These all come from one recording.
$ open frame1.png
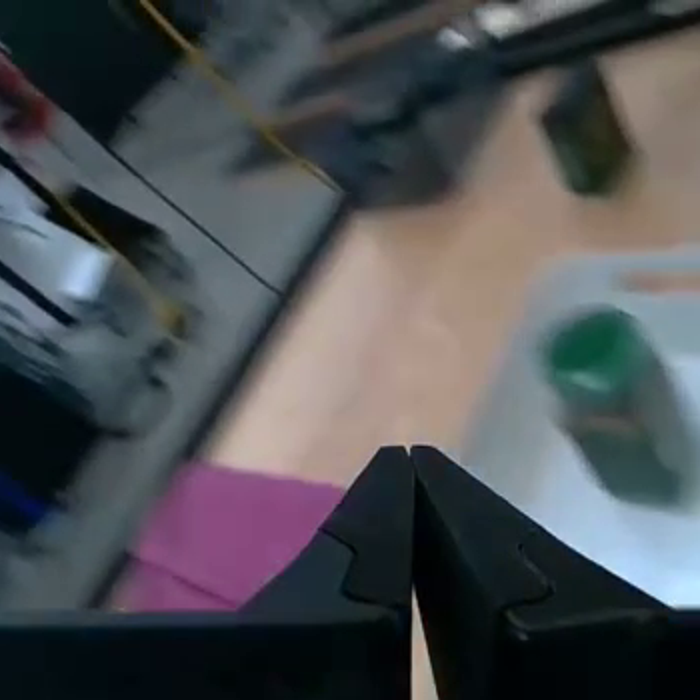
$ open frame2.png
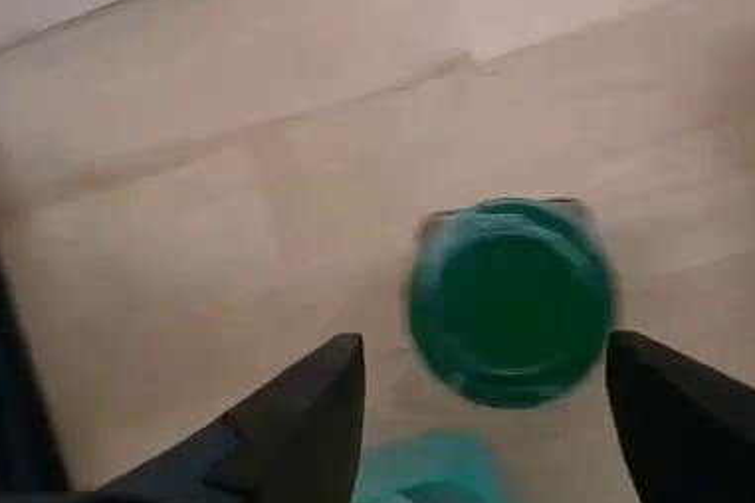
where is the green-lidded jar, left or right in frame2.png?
Right.

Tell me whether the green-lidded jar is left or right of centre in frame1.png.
Right.

